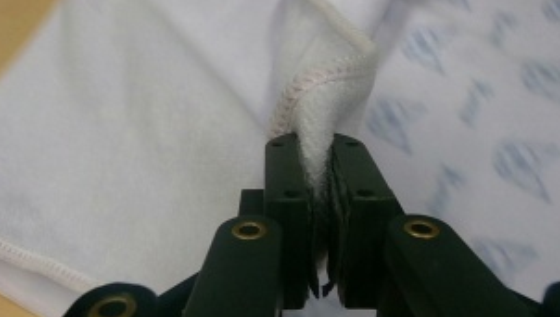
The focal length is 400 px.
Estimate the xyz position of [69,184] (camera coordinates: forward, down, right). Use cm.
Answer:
(21.7, 1.4, -11.4)

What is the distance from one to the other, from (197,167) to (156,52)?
0.095 meters

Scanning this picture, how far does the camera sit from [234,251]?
0.071m

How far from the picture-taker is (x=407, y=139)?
0.199 meters

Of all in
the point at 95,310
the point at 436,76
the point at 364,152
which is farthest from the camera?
the point at 436,76

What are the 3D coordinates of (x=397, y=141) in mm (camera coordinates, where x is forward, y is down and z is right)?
(199, -8, 58)

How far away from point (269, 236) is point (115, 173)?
16.5 centimetres

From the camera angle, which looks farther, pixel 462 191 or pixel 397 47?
pixel 397 47

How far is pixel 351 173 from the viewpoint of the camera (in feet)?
0.302

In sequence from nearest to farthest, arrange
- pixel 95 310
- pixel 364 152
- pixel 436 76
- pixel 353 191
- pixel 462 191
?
1. pixel 95 310
2. pixel 353 191
3. pixel 364 152
4. pixel 462 191
5. pixel 436 76

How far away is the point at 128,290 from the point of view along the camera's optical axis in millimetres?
64

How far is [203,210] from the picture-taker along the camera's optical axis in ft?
0.642

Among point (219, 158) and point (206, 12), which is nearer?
point (219, 158)

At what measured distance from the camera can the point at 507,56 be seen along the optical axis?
0.217 metres

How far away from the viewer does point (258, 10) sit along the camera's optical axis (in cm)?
26.4

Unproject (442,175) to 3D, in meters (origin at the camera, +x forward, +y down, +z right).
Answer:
(0.186, 0.008, 0.076)

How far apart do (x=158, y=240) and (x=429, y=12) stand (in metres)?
0.200

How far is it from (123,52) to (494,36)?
225 mm

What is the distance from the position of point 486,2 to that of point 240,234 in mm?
233

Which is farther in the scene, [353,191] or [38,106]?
[38,106]

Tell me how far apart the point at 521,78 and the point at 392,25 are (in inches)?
3.01

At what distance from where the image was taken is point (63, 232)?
0.202m

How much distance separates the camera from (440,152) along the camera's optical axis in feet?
0.632
